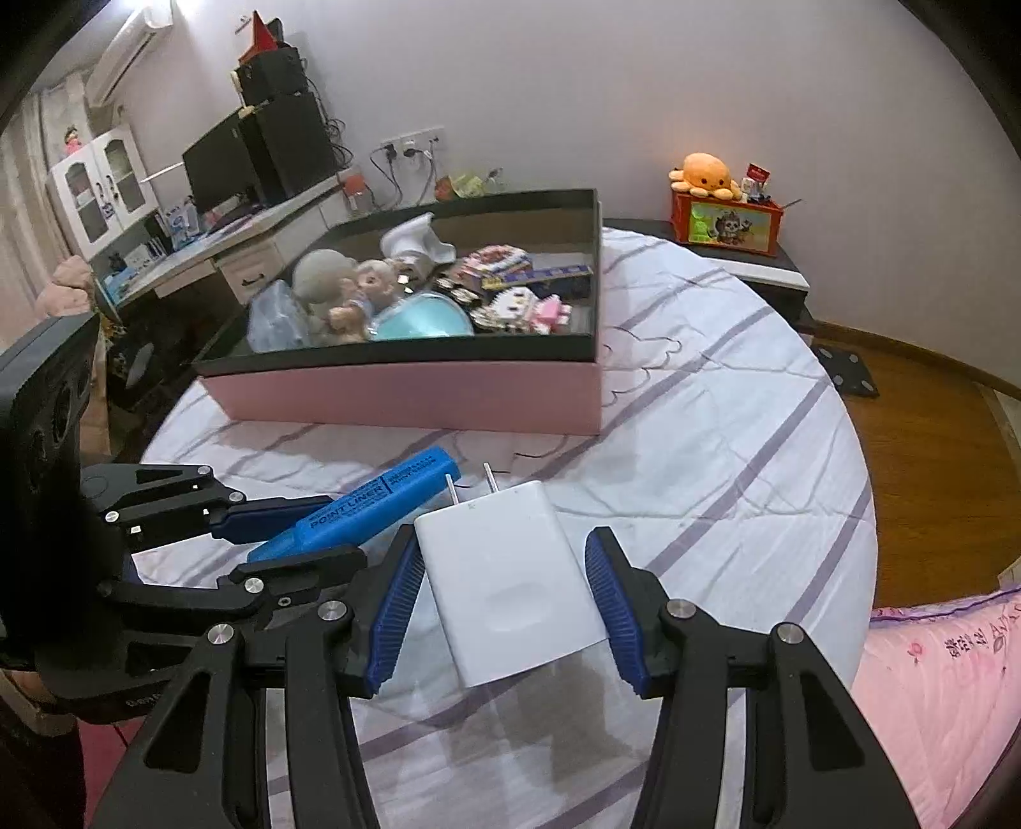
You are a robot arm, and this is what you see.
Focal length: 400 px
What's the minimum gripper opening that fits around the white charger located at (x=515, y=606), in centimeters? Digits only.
3.7
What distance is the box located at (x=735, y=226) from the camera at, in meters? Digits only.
0.850
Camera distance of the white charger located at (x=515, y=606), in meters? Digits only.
0.090
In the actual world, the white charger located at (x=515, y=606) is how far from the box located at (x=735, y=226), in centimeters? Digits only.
118.7
